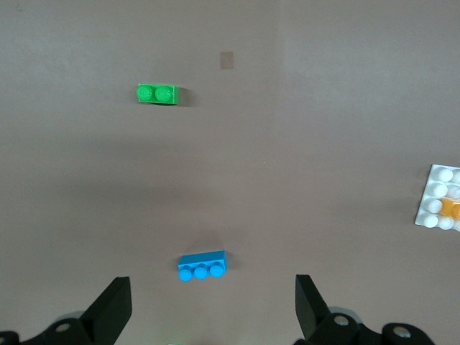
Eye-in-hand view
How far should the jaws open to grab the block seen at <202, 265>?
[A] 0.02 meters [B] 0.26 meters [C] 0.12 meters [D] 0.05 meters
[D]
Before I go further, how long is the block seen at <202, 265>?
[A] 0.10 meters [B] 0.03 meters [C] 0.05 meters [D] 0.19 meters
[A]
